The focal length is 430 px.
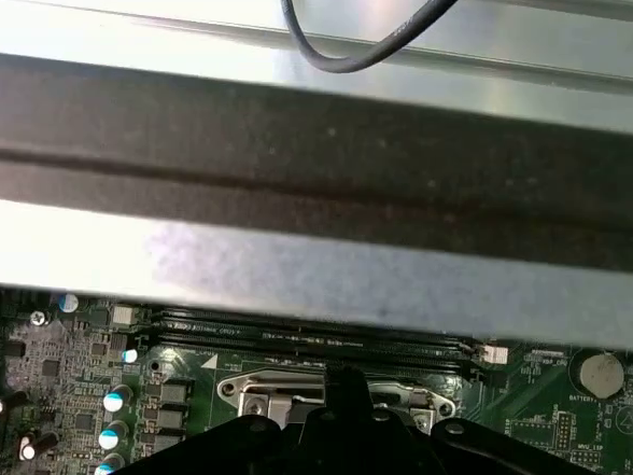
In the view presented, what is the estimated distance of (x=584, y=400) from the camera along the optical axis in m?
0.189

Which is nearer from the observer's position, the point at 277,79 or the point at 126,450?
the point at 126,450

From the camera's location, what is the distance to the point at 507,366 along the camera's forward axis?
18.8cm

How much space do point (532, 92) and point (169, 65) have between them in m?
0.183

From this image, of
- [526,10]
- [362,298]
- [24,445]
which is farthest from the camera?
[526,10]

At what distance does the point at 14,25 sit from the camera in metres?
0.207

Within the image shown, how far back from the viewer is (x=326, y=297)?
36mm

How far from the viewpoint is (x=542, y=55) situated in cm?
21.6

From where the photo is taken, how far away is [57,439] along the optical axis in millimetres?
180

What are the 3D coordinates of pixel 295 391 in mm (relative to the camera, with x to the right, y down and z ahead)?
(-9, 66, 181)

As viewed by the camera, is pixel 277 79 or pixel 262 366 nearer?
pixel 262 366

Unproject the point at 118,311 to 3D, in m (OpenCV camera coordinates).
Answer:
(-0.077, 0.029, 0.165)

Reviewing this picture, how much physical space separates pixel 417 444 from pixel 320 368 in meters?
0.087

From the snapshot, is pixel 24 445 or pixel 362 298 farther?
pixel 24 445

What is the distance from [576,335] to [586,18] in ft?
0.817

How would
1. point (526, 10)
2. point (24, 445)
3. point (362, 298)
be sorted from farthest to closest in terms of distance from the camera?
point (526, 10) > point (24, 445) > point (362, 298)

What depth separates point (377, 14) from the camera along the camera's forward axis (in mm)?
212

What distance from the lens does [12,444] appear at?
0.179 m

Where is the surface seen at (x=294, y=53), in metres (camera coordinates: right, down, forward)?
(-0.011, -0.091, 0.212)

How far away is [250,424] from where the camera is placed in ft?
0.355

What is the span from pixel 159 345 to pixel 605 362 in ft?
0.641

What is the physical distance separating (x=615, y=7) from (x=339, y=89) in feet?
0.503

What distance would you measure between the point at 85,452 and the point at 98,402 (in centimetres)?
2.2
